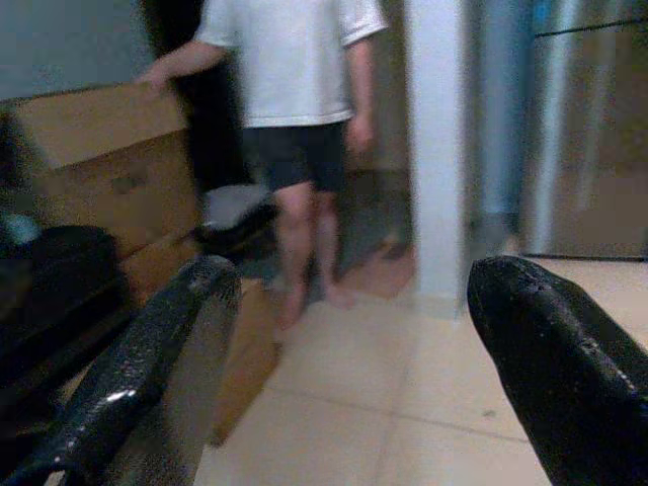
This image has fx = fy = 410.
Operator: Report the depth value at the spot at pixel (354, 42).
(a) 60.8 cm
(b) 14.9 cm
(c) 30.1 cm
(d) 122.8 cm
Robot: d
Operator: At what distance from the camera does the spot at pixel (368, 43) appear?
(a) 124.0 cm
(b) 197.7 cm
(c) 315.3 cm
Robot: a
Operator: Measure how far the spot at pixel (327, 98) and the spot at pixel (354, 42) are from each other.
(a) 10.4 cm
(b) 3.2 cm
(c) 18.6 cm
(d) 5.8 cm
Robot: c
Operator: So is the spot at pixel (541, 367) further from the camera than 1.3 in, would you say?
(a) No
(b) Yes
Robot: b
